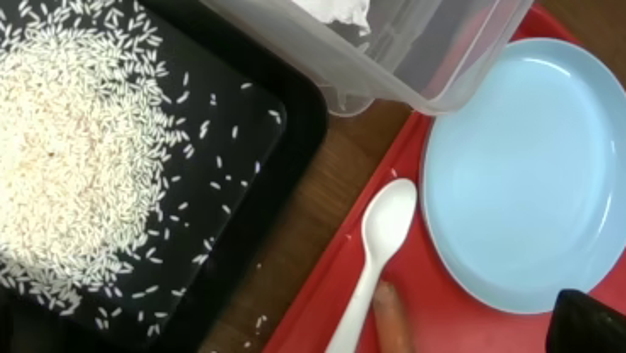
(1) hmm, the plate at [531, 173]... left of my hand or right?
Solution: Right
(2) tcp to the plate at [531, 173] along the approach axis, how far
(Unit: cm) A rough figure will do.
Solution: 26 centimetres
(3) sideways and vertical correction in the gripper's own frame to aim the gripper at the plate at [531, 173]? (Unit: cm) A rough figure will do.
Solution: Right: 17 centimetres, then down: 13 centimetres
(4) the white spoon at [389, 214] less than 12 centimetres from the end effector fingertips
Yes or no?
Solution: No
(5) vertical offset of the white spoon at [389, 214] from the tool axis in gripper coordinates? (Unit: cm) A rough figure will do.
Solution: Down: 13 centimetres
